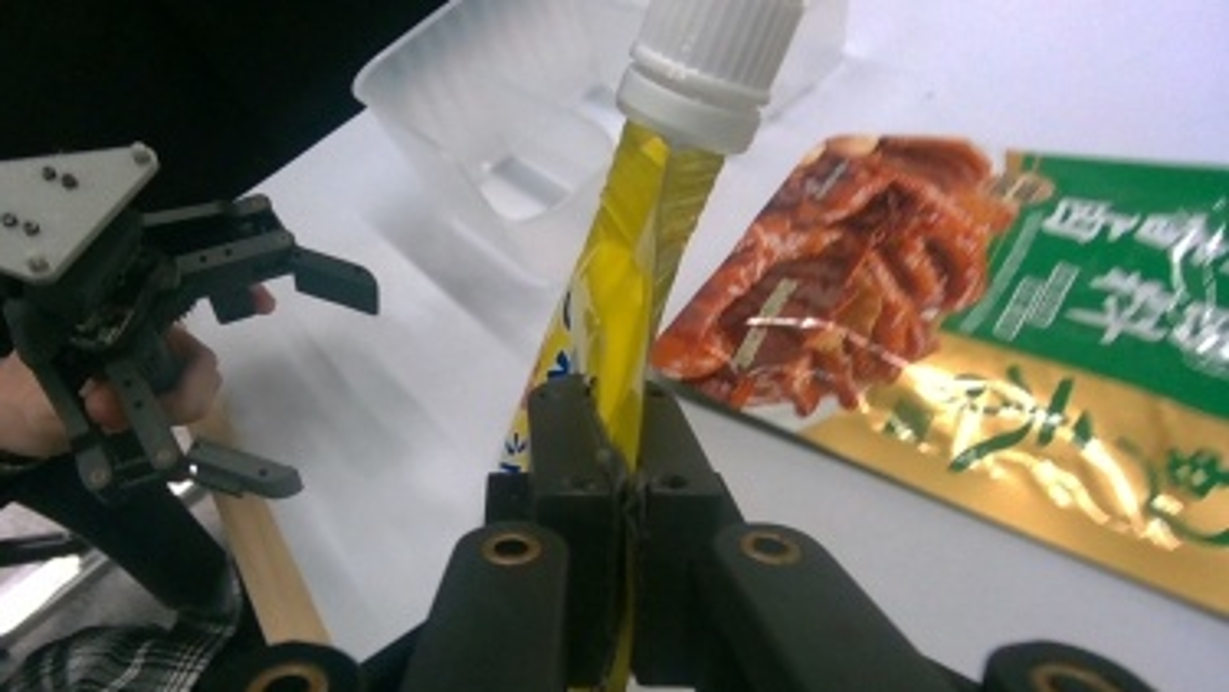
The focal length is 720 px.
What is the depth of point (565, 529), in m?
0.08
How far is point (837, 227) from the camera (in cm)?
30.0
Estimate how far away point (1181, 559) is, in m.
0.20
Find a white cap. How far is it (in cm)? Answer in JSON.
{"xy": [709, 47], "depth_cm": 9.2}
